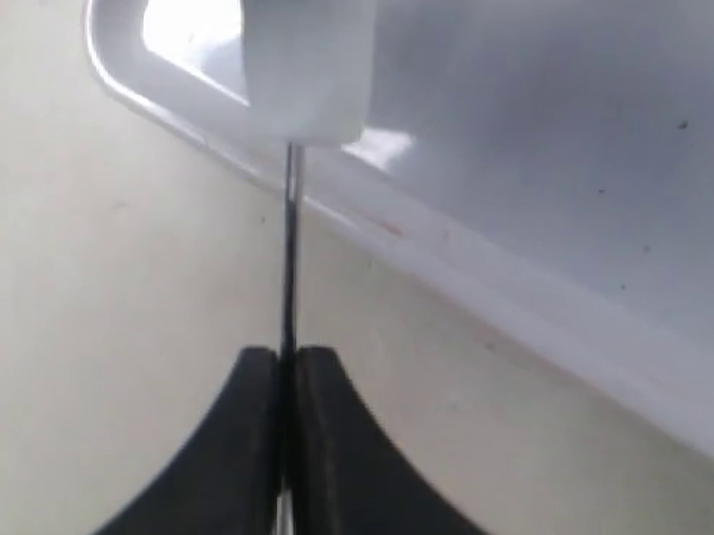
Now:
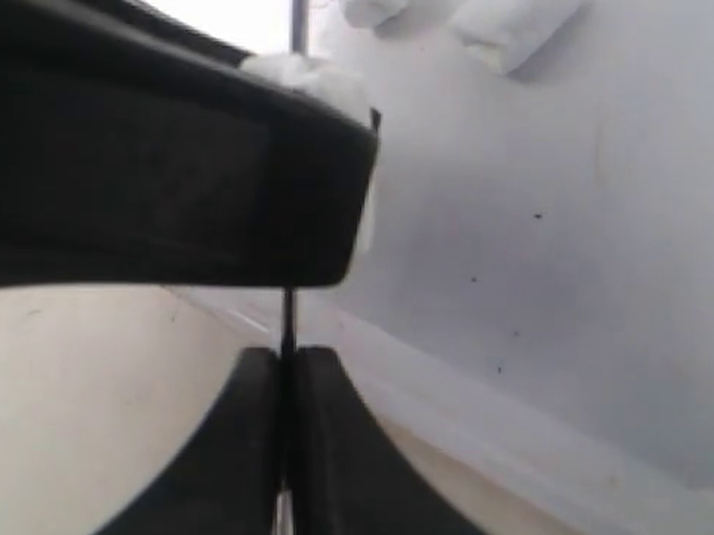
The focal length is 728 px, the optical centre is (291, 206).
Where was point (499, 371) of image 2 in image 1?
[620, 287]
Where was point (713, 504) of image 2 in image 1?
out of view
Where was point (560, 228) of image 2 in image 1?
[705, 139]
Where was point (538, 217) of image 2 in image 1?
[681, 127]
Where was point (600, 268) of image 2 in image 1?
out of view
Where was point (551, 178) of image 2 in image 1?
[700, 84]
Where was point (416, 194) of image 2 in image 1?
[541, 98]
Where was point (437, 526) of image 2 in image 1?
on the gripper
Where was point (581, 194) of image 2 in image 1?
out of view
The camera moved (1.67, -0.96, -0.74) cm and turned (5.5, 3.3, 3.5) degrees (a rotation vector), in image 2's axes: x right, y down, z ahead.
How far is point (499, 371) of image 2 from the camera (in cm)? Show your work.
Match in image 1: (620, 287)
Lens distortion: small
Corrected for the turn = (620, 287) rotated by (-5.5, -3.3, -3.5) degrees = (581, 337)
Shift in x = 581 - 499 = 82 px
Pixels from centre = 581 - 291 = 290 px
Depth = (focal length * move right - pixels from centre * move ahead) / shift = (728 * 1.67 - 290 * (-0.74)) / 82 = (1215.76 - (-214.6)) / 82 = 1430.36 / 82 = 17.4 cm
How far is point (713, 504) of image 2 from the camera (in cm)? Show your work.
Match in image 1: out of view, so can't triangulate
Depth ≈ 15.5 cm
